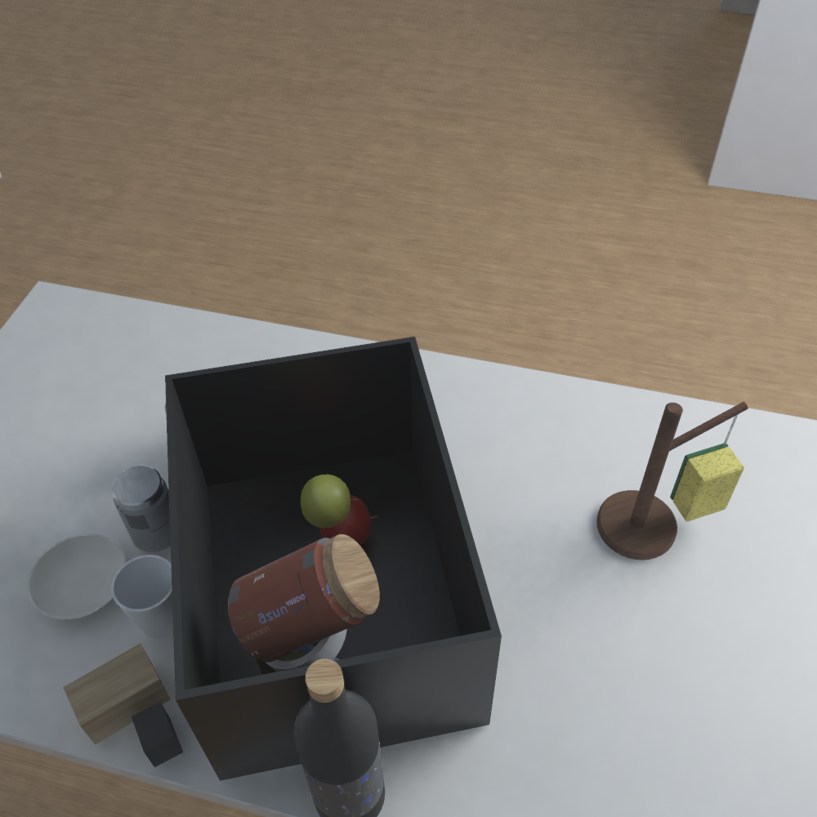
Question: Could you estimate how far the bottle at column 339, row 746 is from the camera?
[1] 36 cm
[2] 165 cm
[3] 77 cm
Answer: 3

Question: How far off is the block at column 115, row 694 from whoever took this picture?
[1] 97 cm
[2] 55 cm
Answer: 1

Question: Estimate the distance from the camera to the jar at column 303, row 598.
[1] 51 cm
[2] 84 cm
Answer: 2

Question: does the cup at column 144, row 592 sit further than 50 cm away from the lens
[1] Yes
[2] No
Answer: 1

